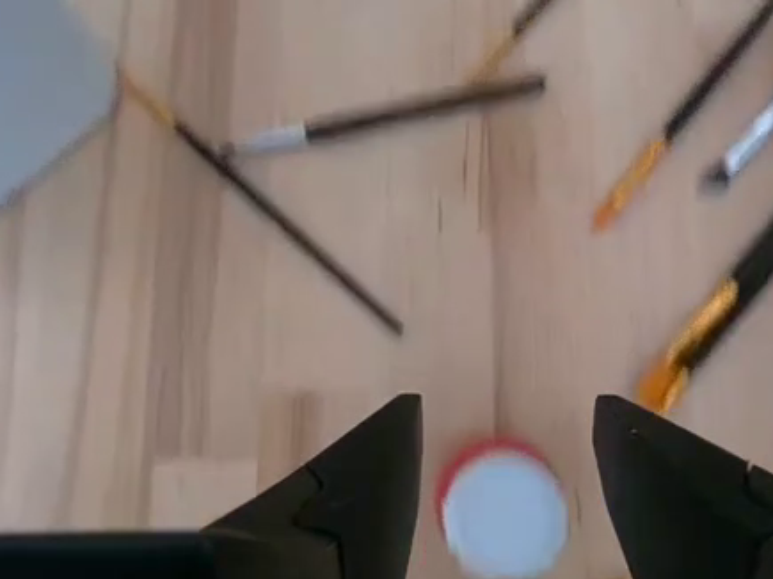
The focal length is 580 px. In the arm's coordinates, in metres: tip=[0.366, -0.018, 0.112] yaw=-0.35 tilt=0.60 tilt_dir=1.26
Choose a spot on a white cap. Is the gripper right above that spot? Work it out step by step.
White cap: pixel (505, 514)
Where the gripper would land: (494, 448)
Offset right in the picture ~ -0.001 m
Offset up in the picture ~ -0.018 m
Picture right, in the arm's axes = (cos(yaw), sin(yaw)) = (cos(-0.35), sin(-0.35)) = (0.939, -0.343)
Picture up, in the arm's axes = (-sin(yaw), cos(yaw)) = (0.343, 0.939)
Move = offset right * picture right + offset up * picture up = -0.001 * (0.939, -0.343) + (-0.018) * (0.343, 0.939) = (-0.007, -0.017) m
New position = tip + move = (0.366, -0.018) + (-0.007, -0.017) = (0.359, -0.035) m
Distance to move = sqrt((-0.007)**2 + (-0.017)**2) = 0.018 m
Lined up (within 0.02 m)? 0.018 < 0.02, so yes
